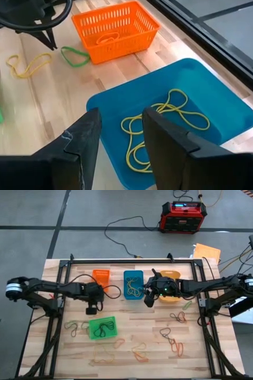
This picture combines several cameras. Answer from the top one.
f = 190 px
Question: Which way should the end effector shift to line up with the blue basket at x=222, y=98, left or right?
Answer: right

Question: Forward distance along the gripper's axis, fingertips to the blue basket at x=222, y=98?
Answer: 0.140 m

